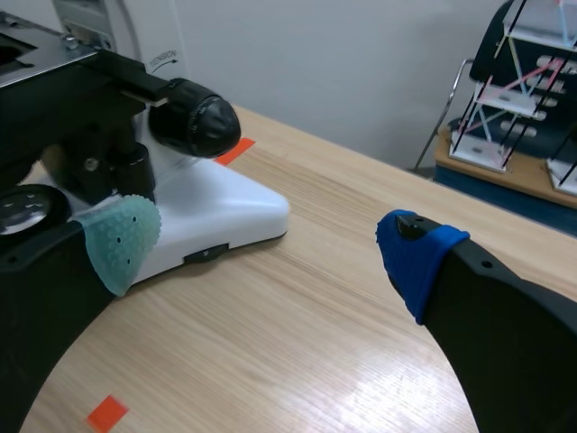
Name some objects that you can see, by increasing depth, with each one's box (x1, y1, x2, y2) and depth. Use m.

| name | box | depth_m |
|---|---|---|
| white microscope | [0, 0, 289, 282] | 0.188 |
| red tape piece | [87, 395, 129, 433] | 0.241 |
| red tape piece | [215, 138, 255, 166] | 0.491 |
| black chair | [413, 0, 577, 171] | 0.962 |

